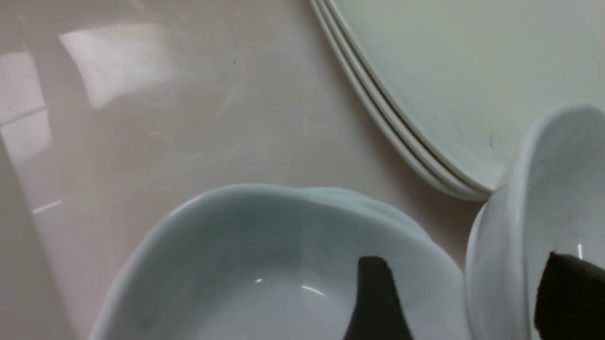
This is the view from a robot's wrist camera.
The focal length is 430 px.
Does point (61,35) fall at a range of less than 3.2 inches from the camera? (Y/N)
N
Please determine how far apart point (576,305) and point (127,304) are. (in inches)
~4.9 inches
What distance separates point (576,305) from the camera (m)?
~0.096 meters
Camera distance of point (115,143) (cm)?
~19.0 centimeters
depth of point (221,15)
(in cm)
~22.1 centimeters
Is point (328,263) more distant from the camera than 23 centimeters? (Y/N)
N
